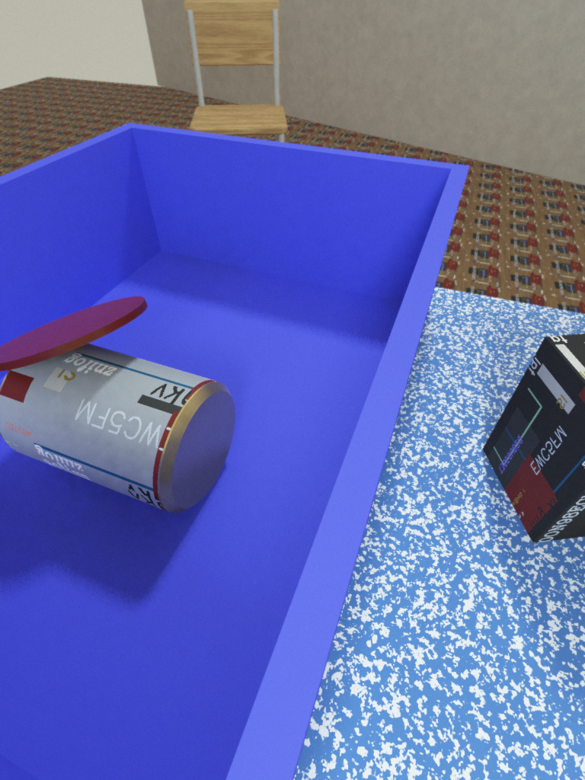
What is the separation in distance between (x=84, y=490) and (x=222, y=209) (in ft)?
0.91

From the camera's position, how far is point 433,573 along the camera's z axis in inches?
8.72

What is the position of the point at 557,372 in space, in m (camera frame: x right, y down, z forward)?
(0.128, -0.008, 0.202)

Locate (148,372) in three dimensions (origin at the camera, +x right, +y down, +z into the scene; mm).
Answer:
(-75, -9, 220)

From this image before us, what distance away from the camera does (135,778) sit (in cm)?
16.4

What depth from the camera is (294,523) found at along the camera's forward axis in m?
0.24

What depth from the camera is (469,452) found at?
0.905 ft

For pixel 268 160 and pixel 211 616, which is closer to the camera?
pixel 211 616

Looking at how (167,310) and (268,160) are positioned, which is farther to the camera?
(167,310)

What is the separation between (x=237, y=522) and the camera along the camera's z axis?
0.781 ft

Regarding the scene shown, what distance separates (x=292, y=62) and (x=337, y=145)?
0.94 metres

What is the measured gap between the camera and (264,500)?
0.25 meters

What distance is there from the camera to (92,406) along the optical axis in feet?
0.68

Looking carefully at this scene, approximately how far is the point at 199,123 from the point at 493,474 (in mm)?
2128

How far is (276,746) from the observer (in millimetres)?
82

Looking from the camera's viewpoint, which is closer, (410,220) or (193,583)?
(193,583)

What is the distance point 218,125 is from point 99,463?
2.08 metres
